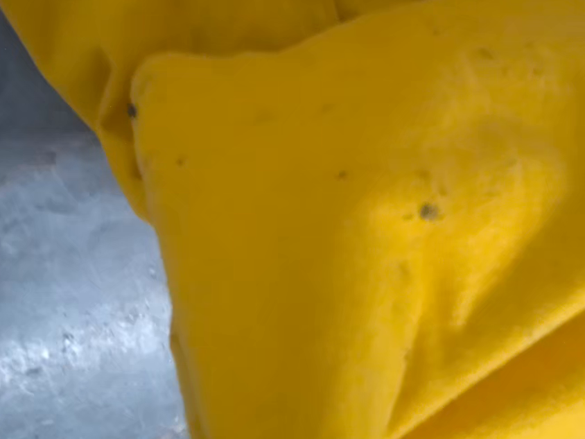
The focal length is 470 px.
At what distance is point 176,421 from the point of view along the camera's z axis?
0.21m

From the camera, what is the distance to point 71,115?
0.530ft

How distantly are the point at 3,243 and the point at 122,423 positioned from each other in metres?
0.09

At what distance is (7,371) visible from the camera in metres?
0.17

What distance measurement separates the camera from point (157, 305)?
0.628 feet

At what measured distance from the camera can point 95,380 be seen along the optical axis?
0.19 metres

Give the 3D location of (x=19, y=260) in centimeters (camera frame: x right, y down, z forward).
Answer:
(-9.4, 1.4, 16.7)

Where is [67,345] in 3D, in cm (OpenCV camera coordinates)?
(-8.5, 4.5, 18.1)

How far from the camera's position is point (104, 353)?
18.7 centimetres

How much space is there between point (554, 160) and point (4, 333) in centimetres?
18.0

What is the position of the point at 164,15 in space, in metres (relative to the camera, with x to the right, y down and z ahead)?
(-0.040, -0.060, 0.152)

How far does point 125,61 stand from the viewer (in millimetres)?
149

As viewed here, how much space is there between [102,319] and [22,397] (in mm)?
38

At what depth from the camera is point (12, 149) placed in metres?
0.16

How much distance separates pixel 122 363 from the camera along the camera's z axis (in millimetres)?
191
